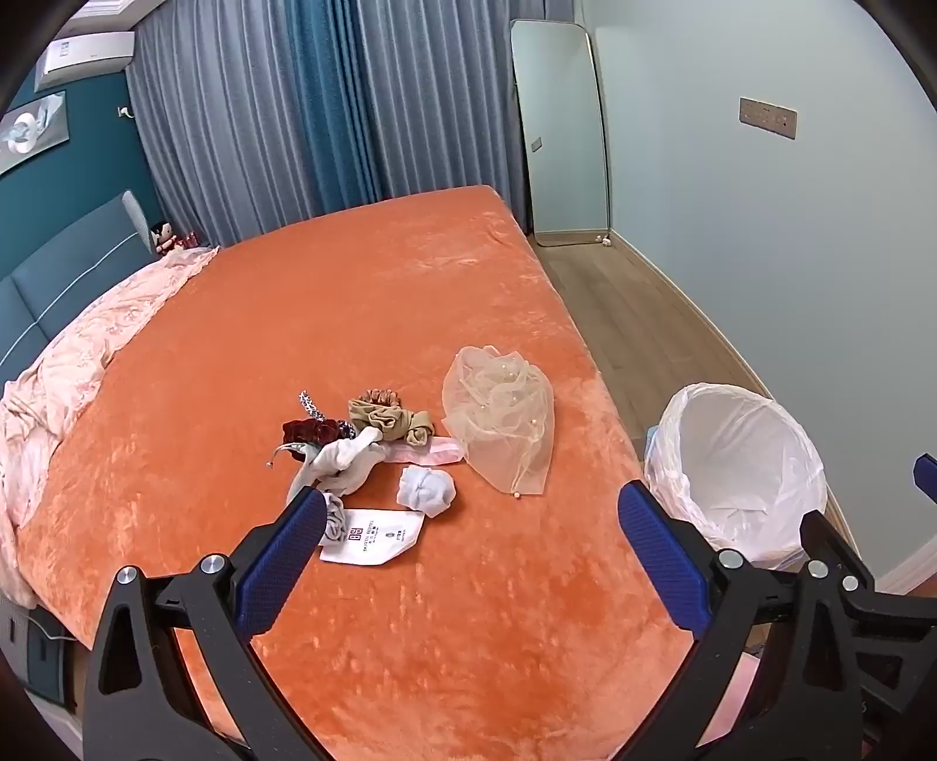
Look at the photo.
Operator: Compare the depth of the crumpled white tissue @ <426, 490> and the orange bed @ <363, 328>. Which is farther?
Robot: the orange bed
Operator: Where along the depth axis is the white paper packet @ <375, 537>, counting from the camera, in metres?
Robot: roughly 0.340 m
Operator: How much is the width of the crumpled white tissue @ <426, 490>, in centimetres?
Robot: roughly 5.8 cm
